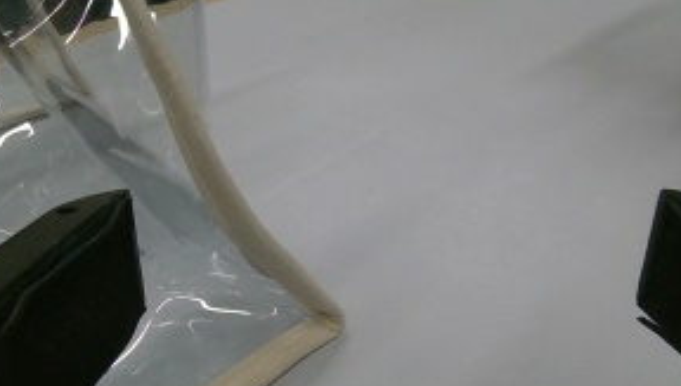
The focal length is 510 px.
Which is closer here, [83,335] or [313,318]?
[83,335]

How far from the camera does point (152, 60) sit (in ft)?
0.43

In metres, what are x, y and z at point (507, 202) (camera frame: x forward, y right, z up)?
(0.231, 0.076, -0.004)

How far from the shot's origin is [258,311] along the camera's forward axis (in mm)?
183

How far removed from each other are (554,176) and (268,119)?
15.8cm

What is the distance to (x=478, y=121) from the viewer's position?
0.29m

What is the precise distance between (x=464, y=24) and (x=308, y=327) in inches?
12.86

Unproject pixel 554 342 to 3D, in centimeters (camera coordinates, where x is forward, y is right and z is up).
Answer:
(16.9, 7.2, -5.0)

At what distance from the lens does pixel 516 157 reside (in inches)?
10.27

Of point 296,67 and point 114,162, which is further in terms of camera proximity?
point 296,67

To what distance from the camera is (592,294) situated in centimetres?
18.6

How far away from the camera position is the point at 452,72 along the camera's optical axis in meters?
0.34

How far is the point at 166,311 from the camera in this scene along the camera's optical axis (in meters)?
0.18

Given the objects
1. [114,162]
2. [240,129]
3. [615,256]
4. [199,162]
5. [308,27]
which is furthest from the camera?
[308,27]

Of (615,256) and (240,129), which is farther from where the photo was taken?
(240,129)

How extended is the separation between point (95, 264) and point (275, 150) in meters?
0.20

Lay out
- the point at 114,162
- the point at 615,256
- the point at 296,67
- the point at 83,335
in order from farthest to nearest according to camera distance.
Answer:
the point at 296,67
the point at 114,162
the point at 615,256
the point at 83,335

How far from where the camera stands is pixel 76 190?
0.24 metres

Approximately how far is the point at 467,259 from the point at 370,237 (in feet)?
0.13

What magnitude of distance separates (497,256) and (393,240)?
0.139 ft

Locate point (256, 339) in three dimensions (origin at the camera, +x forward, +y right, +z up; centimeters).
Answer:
(17.3, -2.8, -5.0)

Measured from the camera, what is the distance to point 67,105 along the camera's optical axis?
0.31 metres

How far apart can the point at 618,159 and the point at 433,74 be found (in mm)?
132
